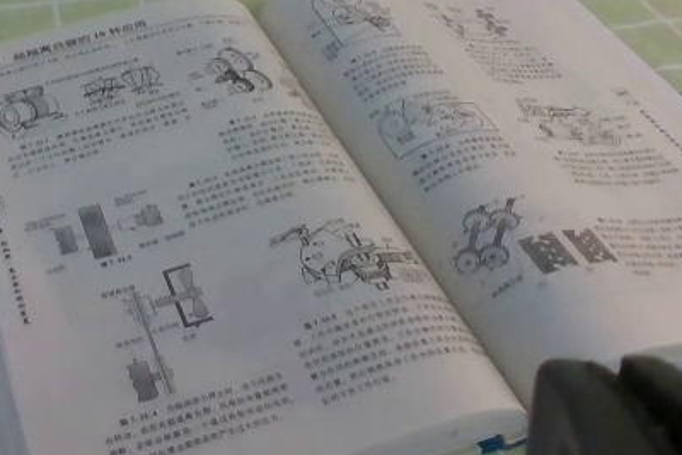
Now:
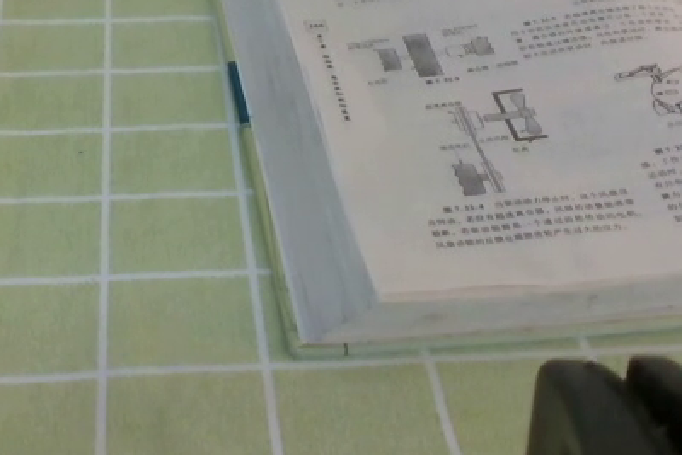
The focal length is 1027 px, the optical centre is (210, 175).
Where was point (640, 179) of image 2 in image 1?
[292, 360]
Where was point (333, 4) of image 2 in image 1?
[9, 175]
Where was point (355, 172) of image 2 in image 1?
[36, 387]
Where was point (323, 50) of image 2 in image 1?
[0, 235]
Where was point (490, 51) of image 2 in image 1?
[159, 222]
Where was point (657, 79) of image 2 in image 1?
[305, 242]
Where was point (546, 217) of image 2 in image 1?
[212, 416]
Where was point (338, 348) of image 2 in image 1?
out of view
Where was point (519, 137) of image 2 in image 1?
[187, 322]
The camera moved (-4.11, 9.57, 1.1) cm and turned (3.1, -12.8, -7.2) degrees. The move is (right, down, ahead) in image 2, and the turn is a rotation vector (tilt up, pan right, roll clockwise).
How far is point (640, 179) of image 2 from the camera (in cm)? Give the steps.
Same point in image 1: (292, 360)
Lens distortion: small
Corrected for the turn = (292, 360) rotated by (-3.1, 12.8, 7.2) degrees = (504, 451)
Disparity in y = 451 - 179 = 272 px
Pixels from centre = 451 - 175 = 276 px
Depth = (focal length × move down - pixels from centre × move ahead) / disparity = (1027 × 9.57 - 276 × 1.1) / 272 = (9828.39 - 303.6) / 272 = 9524.79 / 272 = 35.0 cm
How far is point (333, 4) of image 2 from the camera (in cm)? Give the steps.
Same point in image 1: (9, 175)
Lens distortion: small
Corrected for the turn = (9, 175) rotated by (-3.1, 12.8, 7.2) degrees = (238, 220)
Disparity in y = 220 - 4 = 216 px
Pixels from centre = 220 - 175 = 45 px
Depth = (focal length × move down - pixels from centre × move ahead) / disparity = (1027 × 9.57 - 45 × 1.1) / 216 = (9828.39 - 49.5) / 216 = 9778.89 / 216 = 45.3 cm
